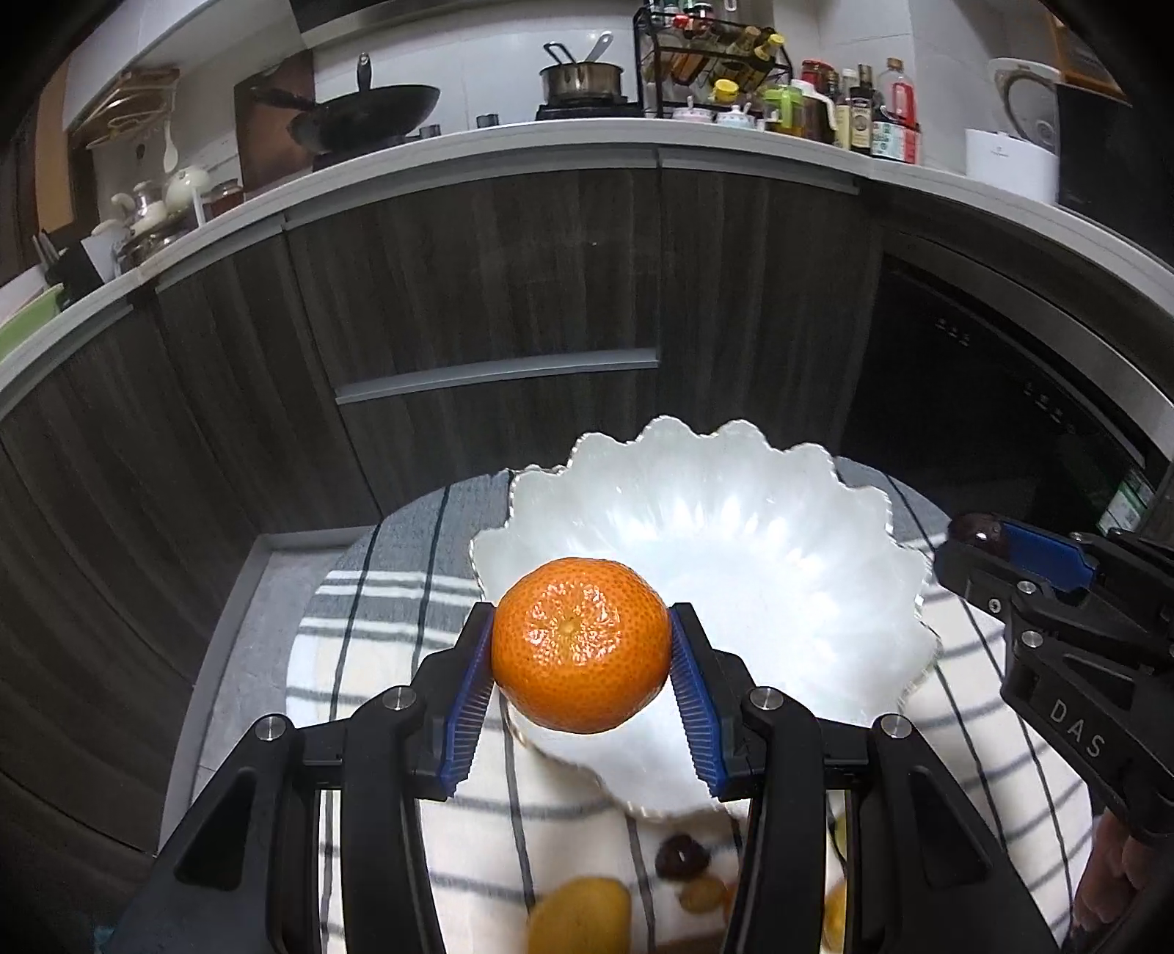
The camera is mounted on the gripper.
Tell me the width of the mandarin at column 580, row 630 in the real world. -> My estimate is 4.2 centimeters.
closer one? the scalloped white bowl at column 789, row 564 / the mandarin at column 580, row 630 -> Looks like the mandarin.
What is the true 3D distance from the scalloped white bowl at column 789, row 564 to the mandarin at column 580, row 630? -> ~26.6 centimeters
